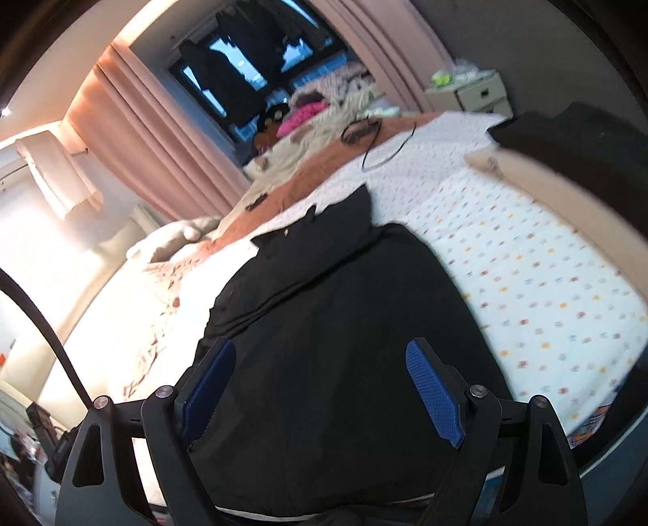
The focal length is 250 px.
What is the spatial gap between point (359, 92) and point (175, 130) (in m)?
1.261

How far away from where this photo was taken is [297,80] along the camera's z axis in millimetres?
1853

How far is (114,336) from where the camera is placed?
3.373 feet

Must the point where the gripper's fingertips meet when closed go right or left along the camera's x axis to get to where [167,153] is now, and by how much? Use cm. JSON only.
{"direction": "left", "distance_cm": 109.0}

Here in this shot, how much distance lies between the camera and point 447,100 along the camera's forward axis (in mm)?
1032

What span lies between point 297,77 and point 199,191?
1.391m

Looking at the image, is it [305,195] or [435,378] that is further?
[305,195]

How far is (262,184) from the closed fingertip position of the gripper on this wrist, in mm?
1389

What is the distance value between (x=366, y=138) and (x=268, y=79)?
174.1 cm

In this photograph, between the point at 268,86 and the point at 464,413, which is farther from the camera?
the point at 268,86

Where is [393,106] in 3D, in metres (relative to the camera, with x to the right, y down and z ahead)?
(0.459, -1.048, 1.319)

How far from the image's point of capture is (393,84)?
119.3cm

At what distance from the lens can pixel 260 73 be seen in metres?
1.739

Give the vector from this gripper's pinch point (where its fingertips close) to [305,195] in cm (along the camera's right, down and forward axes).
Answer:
(-5.6, -31.9, 77.6)

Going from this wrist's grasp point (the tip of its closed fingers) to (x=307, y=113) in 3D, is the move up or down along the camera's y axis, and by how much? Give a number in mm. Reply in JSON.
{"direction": "up", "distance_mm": 1133}

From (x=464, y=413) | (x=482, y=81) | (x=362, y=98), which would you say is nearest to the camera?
(x=464, y=413)

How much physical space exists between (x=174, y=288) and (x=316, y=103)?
4.827ft

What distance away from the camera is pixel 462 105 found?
980 millimetres

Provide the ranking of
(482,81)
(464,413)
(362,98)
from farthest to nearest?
(362,98), (482,81), (464,413)

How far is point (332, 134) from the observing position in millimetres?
1108

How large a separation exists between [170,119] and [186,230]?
838 mm

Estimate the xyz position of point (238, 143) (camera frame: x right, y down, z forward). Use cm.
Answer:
(-78.6, -122.9, 212.2)

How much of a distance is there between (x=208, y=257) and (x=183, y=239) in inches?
13.93

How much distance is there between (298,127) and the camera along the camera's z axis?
1.526 m

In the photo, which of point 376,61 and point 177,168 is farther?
point 177,168

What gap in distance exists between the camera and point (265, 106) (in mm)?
1749

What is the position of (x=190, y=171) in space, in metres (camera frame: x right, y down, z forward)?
(-0.922, -0.712, 1.529)
